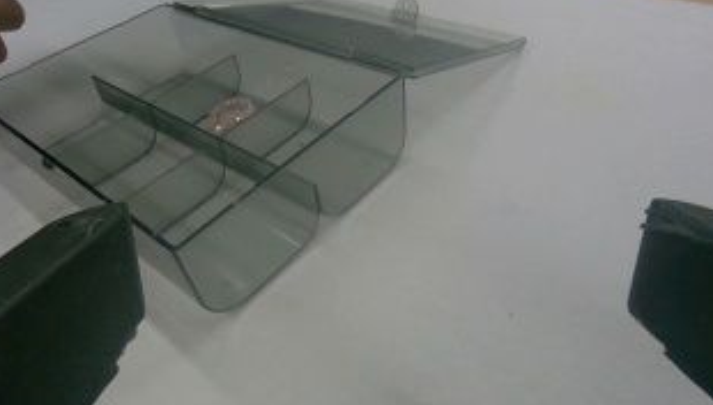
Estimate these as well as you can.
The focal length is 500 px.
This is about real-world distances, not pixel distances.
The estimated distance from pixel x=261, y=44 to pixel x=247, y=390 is 18.0 centimetres.
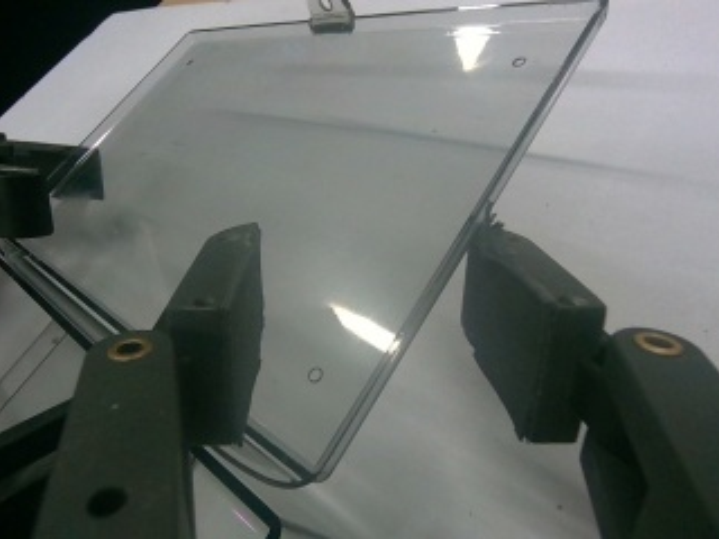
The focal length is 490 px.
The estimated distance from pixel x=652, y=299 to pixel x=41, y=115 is 43.6 centimetres.
